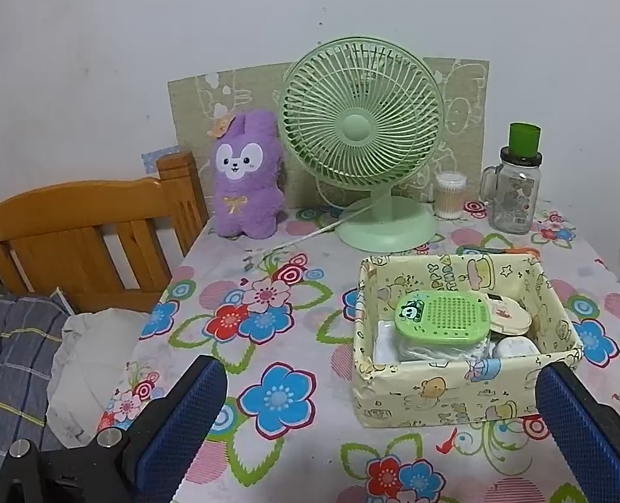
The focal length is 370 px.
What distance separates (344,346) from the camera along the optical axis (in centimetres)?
42.2

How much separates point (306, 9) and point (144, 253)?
0.610 meters

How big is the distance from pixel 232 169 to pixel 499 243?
1.526ft

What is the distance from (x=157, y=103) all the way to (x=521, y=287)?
0.698 metres

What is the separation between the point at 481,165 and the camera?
2.155 ft

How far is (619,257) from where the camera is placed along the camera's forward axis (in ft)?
2.376

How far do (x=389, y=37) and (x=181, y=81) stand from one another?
38.6 centimetres

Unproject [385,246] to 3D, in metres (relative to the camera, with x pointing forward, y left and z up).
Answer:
(0.577, -0.119, 0.008)

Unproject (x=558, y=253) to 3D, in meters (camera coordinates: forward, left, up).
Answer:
(0.505, -0.398, -0.003)

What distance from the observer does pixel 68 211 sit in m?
0.756

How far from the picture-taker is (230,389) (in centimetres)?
38.9

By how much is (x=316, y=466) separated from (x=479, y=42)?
0.678 meters

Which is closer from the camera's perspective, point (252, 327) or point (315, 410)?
point (315, 410)

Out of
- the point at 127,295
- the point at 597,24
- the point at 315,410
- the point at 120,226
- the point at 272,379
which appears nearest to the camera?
the point at 315,410

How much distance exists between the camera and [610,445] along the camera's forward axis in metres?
0.053

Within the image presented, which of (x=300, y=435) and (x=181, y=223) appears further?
(x=181, y=223)

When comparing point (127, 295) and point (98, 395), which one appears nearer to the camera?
point (98, 395)

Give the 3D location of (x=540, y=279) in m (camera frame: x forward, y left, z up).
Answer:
(0.329, -0.234, -0.029)

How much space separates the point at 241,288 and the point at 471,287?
322 mm

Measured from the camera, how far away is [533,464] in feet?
0.824

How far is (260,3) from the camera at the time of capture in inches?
21.29

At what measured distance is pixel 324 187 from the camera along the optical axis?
2.356 feet

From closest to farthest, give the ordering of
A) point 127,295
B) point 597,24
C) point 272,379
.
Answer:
point 272,379
point 597,24
point 127,295
